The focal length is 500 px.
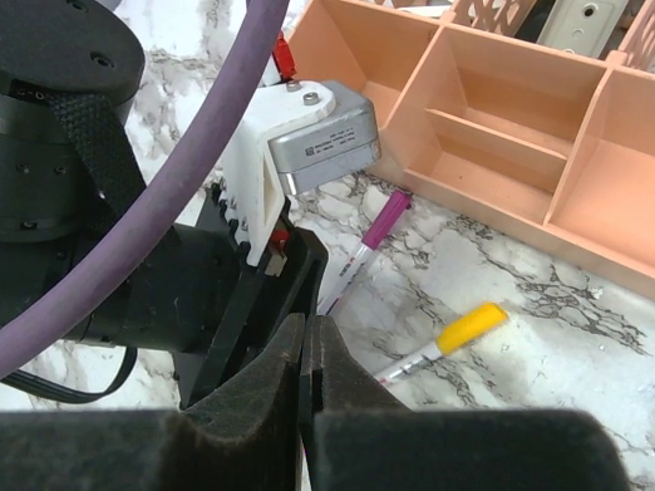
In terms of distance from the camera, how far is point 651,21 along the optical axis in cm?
22.9

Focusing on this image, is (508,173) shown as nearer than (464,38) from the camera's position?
No

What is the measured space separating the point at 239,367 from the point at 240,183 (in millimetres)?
78

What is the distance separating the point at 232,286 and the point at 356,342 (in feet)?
0.433

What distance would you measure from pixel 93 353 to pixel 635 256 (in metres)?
0.383

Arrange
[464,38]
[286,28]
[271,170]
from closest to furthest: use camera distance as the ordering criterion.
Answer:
1. [271,170]
2. [464,38]
3. [286,28]

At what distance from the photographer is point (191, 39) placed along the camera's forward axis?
1.479 feet

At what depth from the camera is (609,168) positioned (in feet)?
0.826

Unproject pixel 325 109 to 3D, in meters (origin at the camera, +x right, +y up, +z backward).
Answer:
(-0.001, 0.047, -0.173)

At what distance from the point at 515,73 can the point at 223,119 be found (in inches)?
7.47

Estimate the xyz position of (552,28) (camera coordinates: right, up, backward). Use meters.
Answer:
(0.125, 0.120, -0.275)

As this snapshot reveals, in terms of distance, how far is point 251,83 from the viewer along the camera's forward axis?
0.116 m

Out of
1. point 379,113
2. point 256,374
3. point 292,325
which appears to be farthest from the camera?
point 379,113

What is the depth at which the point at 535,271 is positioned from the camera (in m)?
0.278

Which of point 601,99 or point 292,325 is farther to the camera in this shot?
point 601,99

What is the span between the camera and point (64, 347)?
1.344ft

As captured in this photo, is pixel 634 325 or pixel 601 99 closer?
pixel 601 99

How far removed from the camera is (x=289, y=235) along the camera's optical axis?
0.668 feet

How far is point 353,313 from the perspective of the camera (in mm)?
316

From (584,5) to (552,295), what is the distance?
15.7cm

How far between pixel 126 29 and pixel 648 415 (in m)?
0.279

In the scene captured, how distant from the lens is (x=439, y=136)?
0.287 metres

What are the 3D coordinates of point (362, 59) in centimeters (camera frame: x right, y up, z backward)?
(2.3, 12.2, -32.8)
